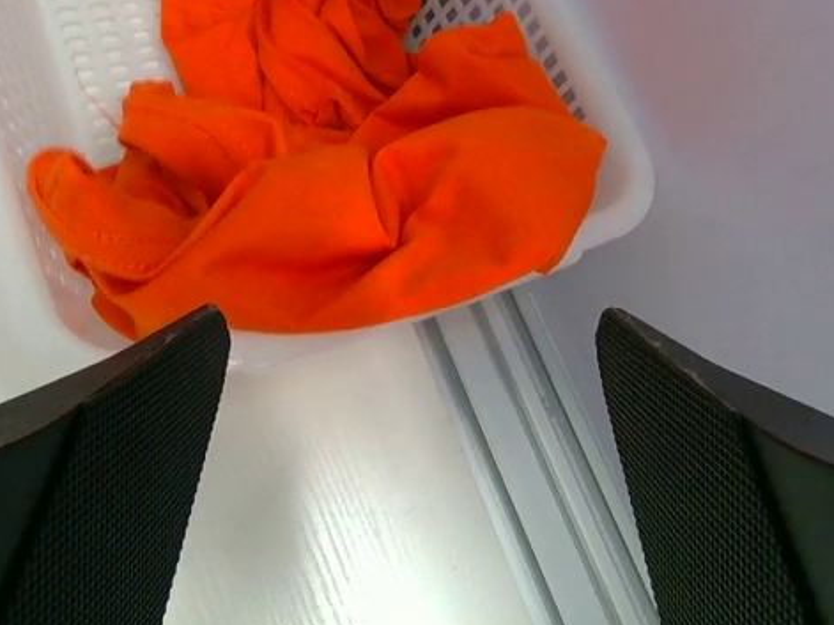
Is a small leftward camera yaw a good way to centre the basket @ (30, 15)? Yes.
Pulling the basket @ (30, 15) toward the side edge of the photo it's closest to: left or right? Left.
